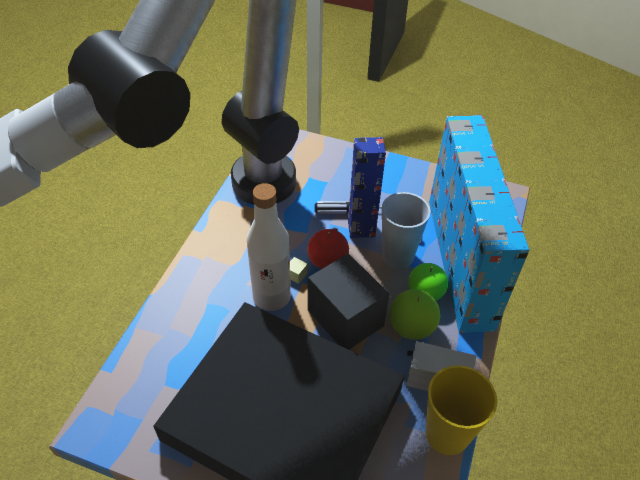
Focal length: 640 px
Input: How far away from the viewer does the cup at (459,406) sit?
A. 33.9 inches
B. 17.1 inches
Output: A
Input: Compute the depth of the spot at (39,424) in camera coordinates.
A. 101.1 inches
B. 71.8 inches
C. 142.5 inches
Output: B
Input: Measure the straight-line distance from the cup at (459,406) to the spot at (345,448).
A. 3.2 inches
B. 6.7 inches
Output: B
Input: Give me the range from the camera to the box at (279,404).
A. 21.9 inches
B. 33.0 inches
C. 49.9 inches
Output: B
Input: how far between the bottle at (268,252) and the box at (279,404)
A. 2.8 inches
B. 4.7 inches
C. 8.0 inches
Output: C
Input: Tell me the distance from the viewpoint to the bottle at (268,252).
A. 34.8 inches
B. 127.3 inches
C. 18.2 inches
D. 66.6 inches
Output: A
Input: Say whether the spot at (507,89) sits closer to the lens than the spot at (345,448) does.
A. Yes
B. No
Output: B
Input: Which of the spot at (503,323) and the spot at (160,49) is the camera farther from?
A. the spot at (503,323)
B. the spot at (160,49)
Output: A
